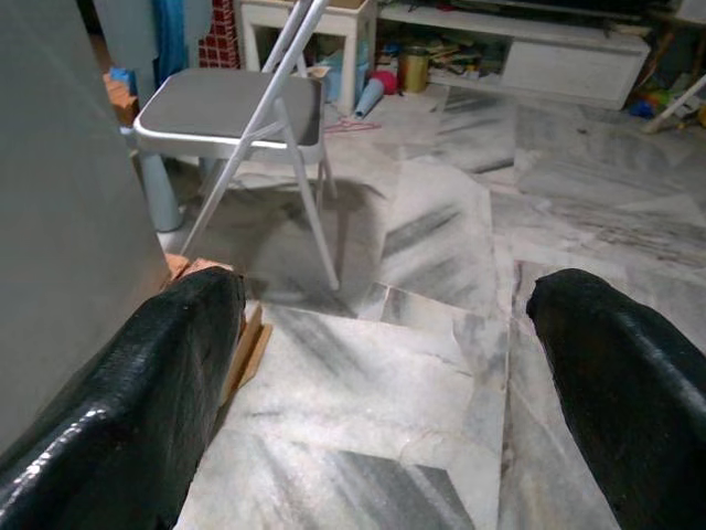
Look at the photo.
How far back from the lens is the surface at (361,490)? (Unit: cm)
around 79.3 centimetres
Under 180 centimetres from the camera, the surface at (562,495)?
yes
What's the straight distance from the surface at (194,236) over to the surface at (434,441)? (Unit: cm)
around 65.3 centimetres
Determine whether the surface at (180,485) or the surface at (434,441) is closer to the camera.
the surface at (180,485)
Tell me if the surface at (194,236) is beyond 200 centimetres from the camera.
no
